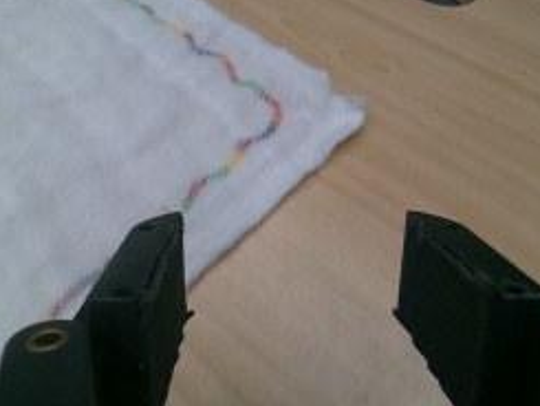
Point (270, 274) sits 0.176 meters from the camera.
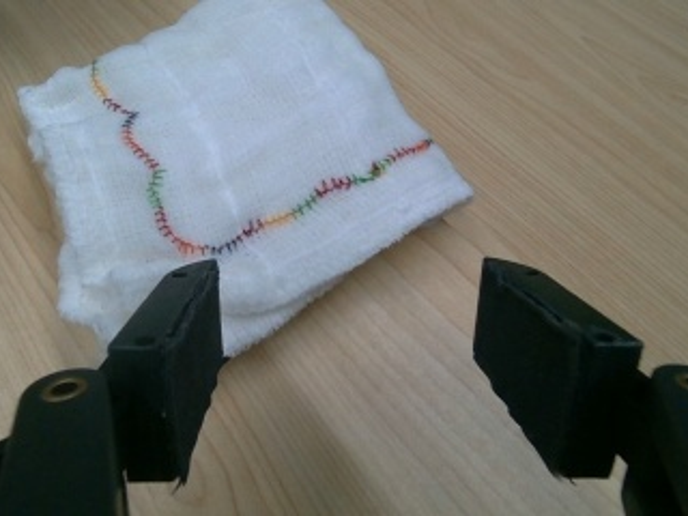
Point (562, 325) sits 0.075 meters from the camera.
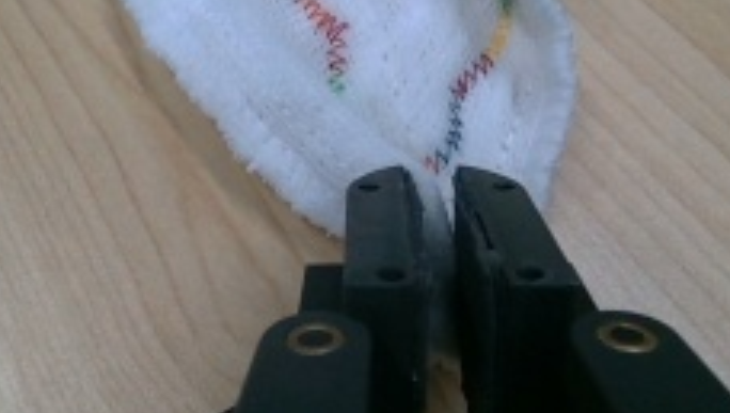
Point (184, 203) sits 0.117 meters from the camera.
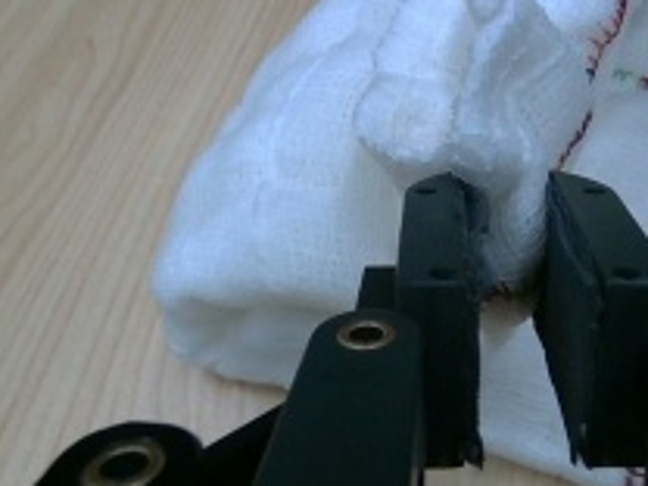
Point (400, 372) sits 0.068 meters from the camera.
